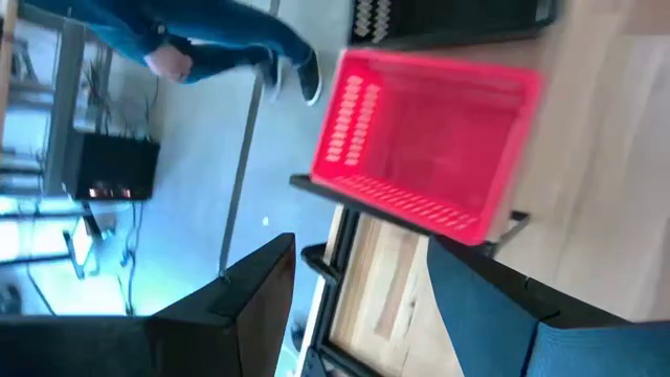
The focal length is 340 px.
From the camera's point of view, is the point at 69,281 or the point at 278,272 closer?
the point at 278,272

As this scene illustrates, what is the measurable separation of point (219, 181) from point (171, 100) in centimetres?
86.2

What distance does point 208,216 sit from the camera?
2.199m

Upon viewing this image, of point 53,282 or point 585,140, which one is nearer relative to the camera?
point 585,140

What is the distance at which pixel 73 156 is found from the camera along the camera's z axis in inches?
91.80

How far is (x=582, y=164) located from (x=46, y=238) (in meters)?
3.658

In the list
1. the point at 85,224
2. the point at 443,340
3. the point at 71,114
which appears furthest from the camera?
the point at 85,224

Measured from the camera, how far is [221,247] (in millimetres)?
2115

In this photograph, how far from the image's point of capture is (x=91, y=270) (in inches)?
122.83

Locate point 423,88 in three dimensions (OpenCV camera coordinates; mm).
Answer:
(74, -89, 292)

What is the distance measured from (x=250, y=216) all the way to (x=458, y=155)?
70.99 inches

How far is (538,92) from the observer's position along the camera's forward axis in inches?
7.94

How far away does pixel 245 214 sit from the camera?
1.997 m

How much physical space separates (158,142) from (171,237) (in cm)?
73.7

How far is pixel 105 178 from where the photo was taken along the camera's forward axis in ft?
7.875

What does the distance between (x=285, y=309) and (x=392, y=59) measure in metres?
0.227

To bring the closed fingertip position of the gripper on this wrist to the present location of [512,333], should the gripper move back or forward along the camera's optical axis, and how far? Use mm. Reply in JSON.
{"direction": "back", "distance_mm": 43}

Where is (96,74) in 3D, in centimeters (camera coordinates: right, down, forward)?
(-186.9, -90.7, 260.5)

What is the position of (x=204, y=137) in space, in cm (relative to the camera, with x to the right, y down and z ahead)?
(-88.6, -36.0, 225.5)

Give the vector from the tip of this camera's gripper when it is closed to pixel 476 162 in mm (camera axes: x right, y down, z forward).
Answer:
(102, -42, 163)

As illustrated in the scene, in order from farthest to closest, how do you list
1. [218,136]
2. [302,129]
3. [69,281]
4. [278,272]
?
1. [69,281]
2. [218,136]
3. [302,129]
4. [278,272]

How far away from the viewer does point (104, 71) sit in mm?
2671

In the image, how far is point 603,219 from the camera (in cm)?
33.9

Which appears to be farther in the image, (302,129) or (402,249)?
(302,129)

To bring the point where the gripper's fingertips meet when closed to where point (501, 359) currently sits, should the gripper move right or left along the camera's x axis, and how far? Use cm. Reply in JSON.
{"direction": "right", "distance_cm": 2.4}

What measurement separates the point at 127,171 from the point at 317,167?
8.777ft

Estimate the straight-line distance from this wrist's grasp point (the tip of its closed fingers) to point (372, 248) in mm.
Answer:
392
